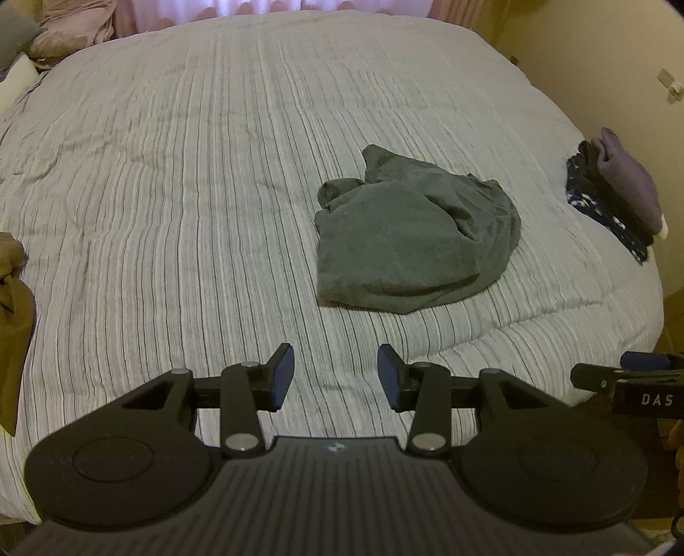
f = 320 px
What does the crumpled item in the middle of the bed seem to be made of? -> It seems to be made of soft fabric.
Tell me the distance from the viewpoint to the crumpled grey-green garment @ 411,240. Round it. -> The camera is separated from the crumpled grey-green garment @ 411,240 by 40 cm.
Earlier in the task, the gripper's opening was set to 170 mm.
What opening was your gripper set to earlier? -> 170 mm
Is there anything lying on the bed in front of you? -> Yes, there is.
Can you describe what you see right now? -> I see my black gripper over a bed with a pale, ridged cover, with a crumpled grey-green garment lying on it, a small pile of folded dark cloths near the right edge and another gripper at the lower right.
